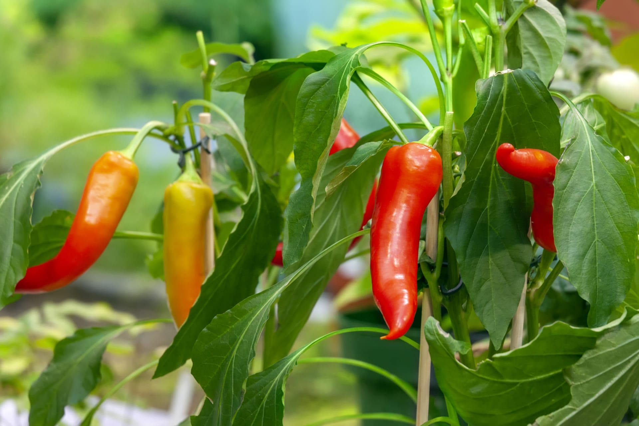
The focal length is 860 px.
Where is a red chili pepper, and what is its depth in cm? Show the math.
Pixel: (401, 230)
Edges: (388, 338), (413, 142)
Apparent size = √((413 - 388)² + (338 - 142)²) = 198 px
Real size ≈ 8.9 cm
Distance = focal length · real size / apparent size = 860 · 8.9 / 198 = 38.7 cm
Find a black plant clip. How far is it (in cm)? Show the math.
Pixel: (189, 149)
Edges: (177, 158), (209, 140)
Apparent size = √((209 - 177)² + (158 - 140)²) = 37 px
Real size ≈ 2.2 cm
Distance = focal length · real size / apparent size = 860 · 2.2 / 37 = 51.1 cm
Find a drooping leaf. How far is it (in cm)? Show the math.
Pixel: (500, 194)
Edges: (494, 343), (515, 70)
Apparent size = √((515 - 494)² + (343 - 70)²) = 274 px
Real size ≈ 12.8 cm
Distance = focal length · real size / apparent size = 860 · 12.8 / 274 = 40.2 cm
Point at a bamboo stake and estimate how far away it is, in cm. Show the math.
Pixel: (207, 181)
Edges: (203, 112), (209, 272)
Apparent size = √((209 - 203)² + (272 - 112)²) = 160 px
Real size ≈ 9.5 cm
Distance = focal length · real size / apparent size = 860 · 9.5 / 160 = 51.1 cm
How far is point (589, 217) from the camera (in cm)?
38.6
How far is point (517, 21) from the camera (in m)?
0.45
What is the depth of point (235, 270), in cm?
46.5
